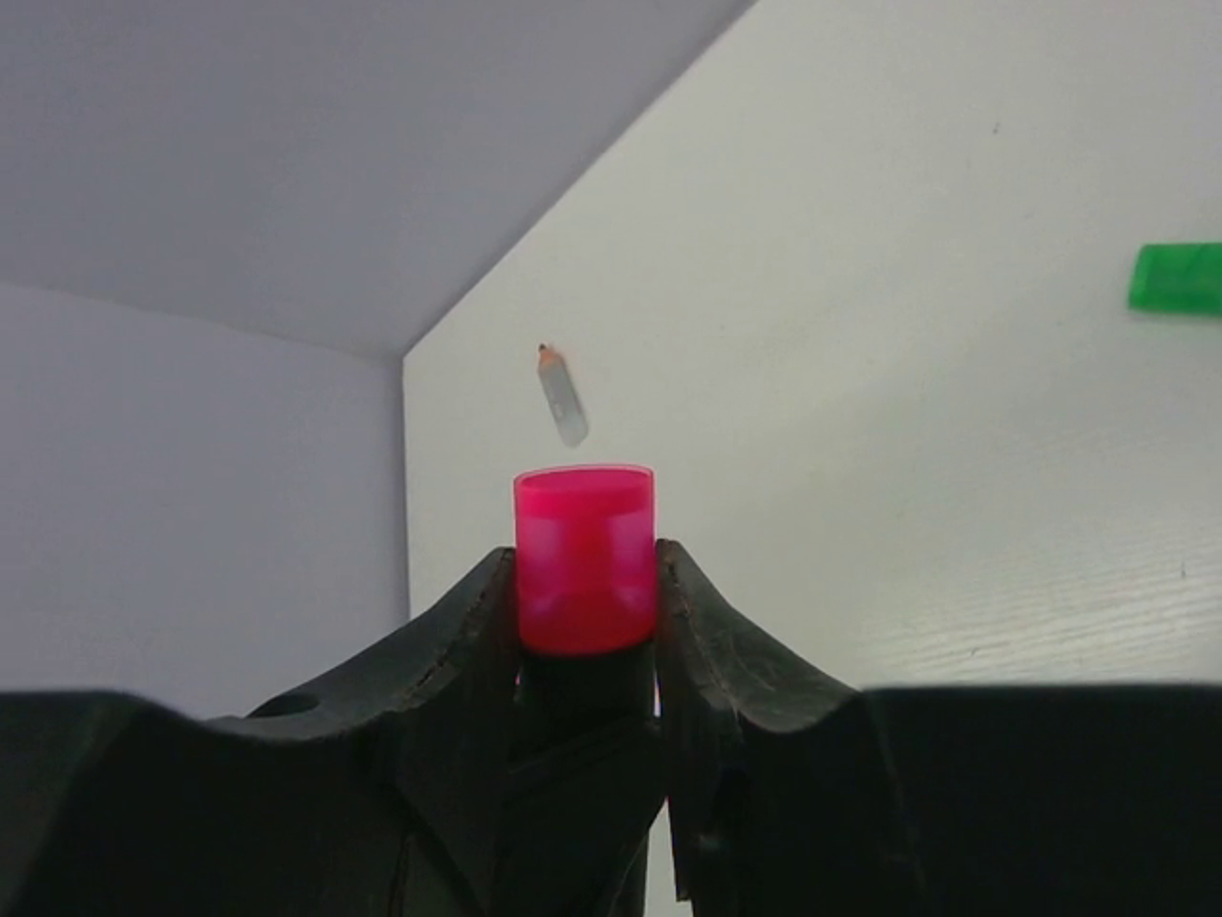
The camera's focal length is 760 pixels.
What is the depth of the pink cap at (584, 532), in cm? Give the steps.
True span ≈ 3.5 cm
Edges: (583, 466), (587, 654)
Span in the image = √((587 - 583)² + (654 - 466)²) = 188 px
Distance from the camera = focal length · true span / span in the image = 760 · 3.5 / 188 = 14.1 cm
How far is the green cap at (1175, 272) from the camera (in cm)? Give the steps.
True span ≈ 2.5 cm
Edges: (1175, 245), (1175, 312)
Span in the image = 312 - 245 = 67 px
Distance from the camera = focal length · true span / span in the image = 760 · 2.5 / 67 = 28.4 cm
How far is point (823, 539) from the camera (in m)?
0.397
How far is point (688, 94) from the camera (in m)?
0.538
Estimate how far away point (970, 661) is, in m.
0.329
